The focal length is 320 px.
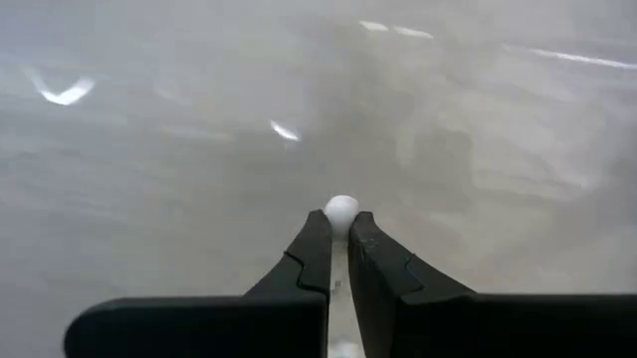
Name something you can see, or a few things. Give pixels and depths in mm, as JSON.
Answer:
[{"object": "small white round trinket", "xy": [341, 208], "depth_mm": 104}]

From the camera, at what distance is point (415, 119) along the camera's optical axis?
0.130 meters

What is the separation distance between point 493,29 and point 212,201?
0.438 feet

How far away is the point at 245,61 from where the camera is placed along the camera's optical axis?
0.427 ft

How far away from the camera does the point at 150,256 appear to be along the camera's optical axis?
0.502ft

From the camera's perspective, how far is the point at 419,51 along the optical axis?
0.125 m

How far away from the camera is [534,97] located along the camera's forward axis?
0.411 feet

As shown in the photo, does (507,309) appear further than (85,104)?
No

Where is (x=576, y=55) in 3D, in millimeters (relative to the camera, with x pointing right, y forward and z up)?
(98, 121, 46)

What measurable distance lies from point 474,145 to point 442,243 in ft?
0.143

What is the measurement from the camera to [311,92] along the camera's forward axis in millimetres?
131

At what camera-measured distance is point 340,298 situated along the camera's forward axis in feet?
0.491

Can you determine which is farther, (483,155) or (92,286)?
(92,286)

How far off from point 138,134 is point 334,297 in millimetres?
114

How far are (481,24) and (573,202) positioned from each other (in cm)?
8.2

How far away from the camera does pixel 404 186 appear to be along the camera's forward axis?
0.448ft

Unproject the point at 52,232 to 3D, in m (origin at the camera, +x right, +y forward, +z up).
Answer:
(-0.128, 0.154, -0.026)

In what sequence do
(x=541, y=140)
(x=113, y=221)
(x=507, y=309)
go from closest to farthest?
(x=507, y=309)
(x=541, y=140)
(x=113, y=221)
